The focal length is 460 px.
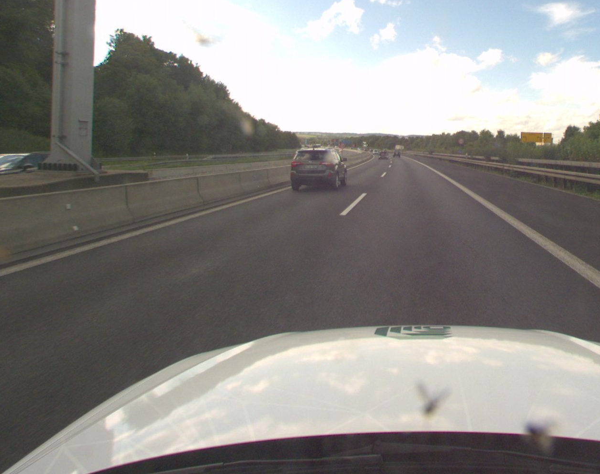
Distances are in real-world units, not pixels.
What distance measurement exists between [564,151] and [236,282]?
57.3ft

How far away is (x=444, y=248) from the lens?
7132 millimetres

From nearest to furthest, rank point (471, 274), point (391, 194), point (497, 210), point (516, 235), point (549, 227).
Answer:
1. point (471, 274)
2. point (516, 235)
3. point (549, 227)
4. point (497, 210)
5. point (391, 194)

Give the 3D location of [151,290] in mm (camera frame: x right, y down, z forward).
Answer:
(-1577, 538, 5983)

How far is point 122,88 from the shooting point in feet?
247

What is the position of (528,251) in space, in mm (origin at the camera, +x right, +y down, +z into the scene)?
(3448, 276, 6587)

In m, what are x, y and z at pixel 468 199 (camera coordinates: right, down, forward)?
(5.36, -1.07, 14.00)

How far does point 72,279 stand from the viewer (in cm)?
671

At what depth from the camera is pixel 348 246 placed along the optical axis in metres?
7.75

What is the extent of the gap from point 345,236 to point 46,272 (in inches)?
172

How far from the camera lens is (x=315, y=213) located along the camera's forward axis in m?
12.1

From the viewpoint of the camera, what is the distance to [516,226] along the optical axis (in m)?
8.71

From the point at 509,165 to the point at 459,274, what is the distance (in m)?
24.8

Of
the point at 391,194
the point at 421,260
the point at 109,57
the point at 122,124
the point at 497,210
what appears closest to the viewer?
the point at 421,260

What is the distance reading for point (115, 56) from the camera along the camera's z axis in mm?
78282

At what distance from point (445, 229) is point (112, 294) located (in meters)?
5.65

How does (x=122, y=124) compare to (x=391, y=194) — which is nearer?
(x=391, y=194)

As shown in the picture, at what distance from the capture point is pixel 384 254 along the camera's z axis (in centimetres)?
699

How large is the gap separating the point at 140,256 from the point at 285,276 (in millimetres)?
2718

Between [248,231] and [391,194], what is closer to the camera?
[248,231]

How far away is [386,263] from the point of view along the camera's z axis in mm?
6470

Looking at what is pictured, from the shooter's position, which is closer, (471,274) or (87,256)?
(471,274)

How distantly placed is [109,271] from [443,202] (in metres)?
9.49
